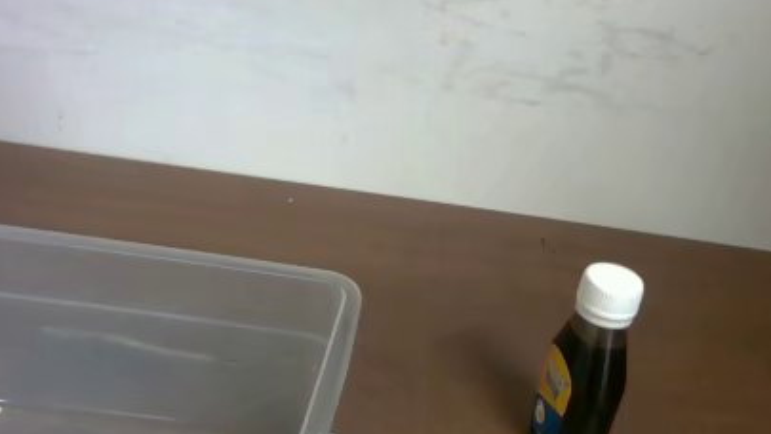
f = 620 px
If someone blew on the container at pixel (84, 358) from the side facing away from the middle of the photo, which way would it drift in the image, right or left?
right

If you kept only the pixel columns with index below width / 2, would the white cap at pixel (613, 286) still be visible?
no

